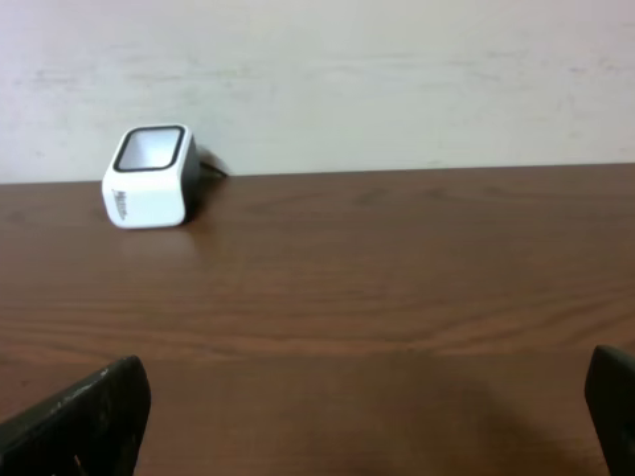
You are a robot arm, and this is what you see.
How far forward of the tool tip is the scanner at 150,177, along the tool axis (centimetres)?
37.7 centimetres or so.
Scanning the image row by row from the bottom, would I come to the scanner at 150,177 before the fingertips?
No.
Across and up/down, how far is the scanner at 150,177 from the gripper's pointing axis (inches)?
Shift 9.1 inches left and 2.5 inches down.
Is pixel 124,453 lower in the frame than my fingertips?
Yes.
